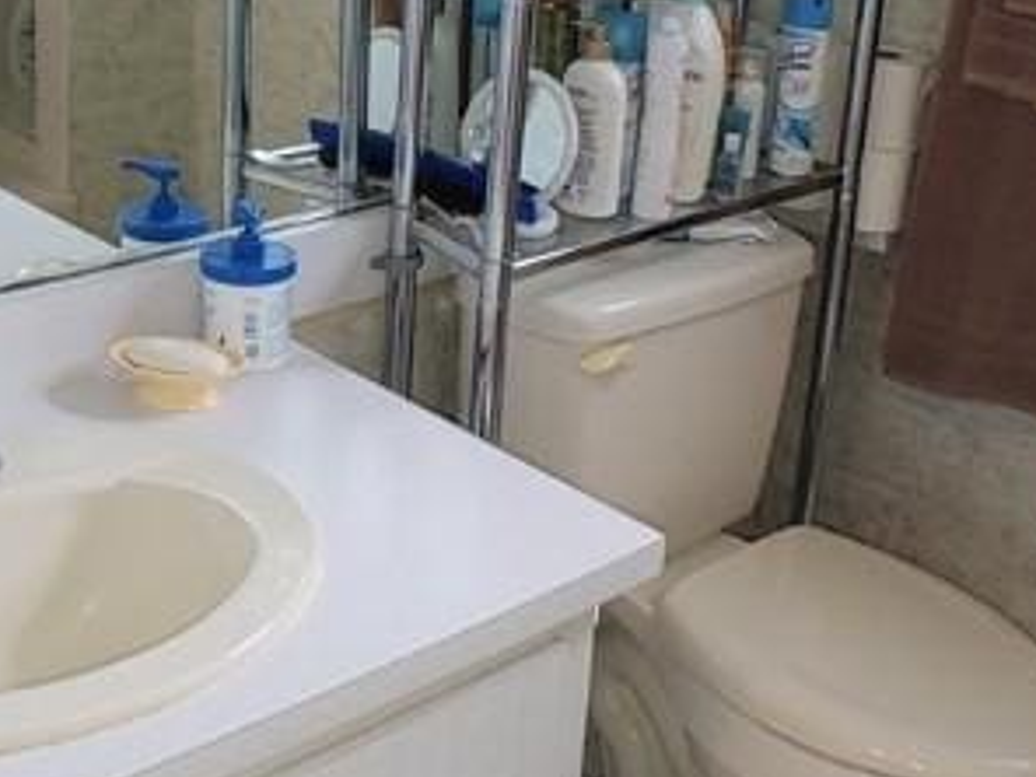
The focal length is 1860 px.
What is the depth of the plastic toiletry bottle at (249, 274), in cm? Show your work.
Edge pixels: (252, 204), (239, 368)
Real size ≈ 15.7 cm
Size in pixels = √((252 - 239)² + (368 - 204)²) = 165 px
Distance from the camera = focal length × real size / size in pixels = 1860 × 15.7 / 165 = 177.0 cm
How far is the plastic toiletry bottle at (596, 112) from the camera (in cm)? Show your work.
Edge pixels: (599, 25), (595, 222)
Real size ≈ 21.5 cm
Size in pixels = √((599 - 595)² + (222 - 25)²) = 197 px
Distance from the camera = focal length × real size / size in pixels = 1860 × 21.5 / 197 = 203.0 cm
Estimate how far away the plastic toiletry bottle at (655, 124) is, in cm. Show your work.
Edge pixels: (670, 0), (651, 225)
Real size ≈ 25.1 cm
Size in pixels = √((670 - 651)² + (225 - 0)²) = 226 px
Distance from the camera = focal length × real size / size in pixels = 1860 × 25.1 / 226 = 206.6 cm
